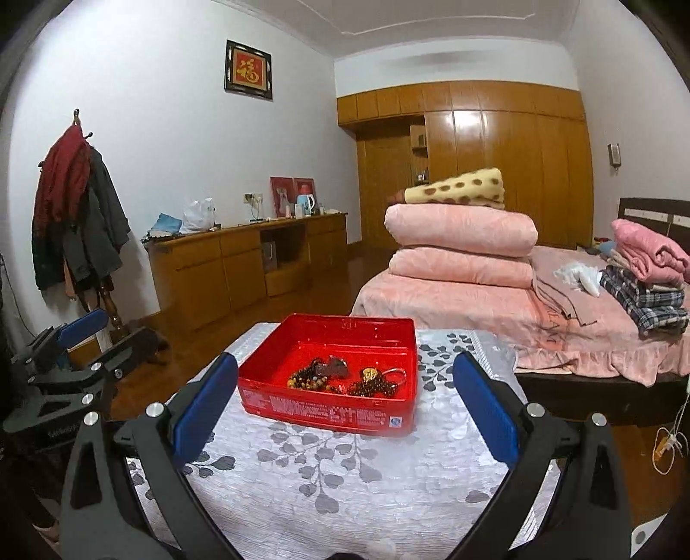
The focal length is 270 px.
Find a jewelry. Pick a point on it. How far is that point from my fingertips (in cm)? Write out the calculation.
Where the fingertips would meet: at (348, 355), depth ≈ 12.9 cm
Jewelry: at (369, 387), depth ≈ 38.0 cm
Ahead = object depth - fingertip depth = 38.0 - 12.9 = 25.1 cm
Right of the fingertips ≈ 3.5 cm
Down from the fingertips ≈ 12.2 cm
Distance = √(ahead² + right² + down²) = √(25.1² + 3.5² + 12.2²) = 28.1 cm
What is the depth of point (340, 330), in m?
0.516
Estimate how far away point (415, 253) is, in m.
1.074
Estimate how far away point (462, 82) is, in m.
2.468
